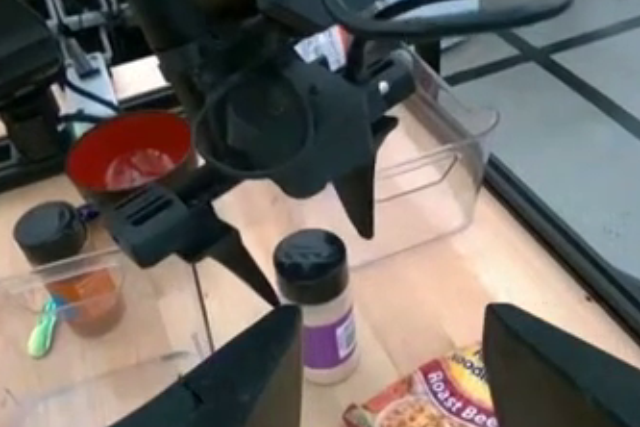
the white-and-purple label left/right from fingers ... Left: 1.5 cm.
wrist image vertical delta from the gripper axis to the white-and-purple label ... Down: 15.4 cm.
